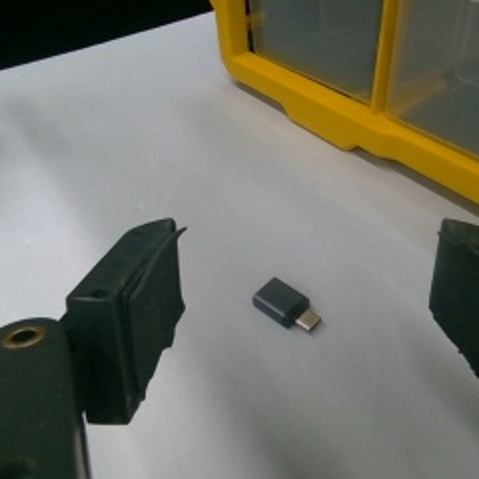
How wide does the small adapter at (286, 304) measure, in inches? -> Approximately 0.6 in
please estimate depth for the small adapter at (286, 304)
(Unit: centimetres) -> Approximately 17.1 cm
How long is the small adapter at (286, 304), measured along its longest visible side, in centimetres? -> Approximately 2.5 cm
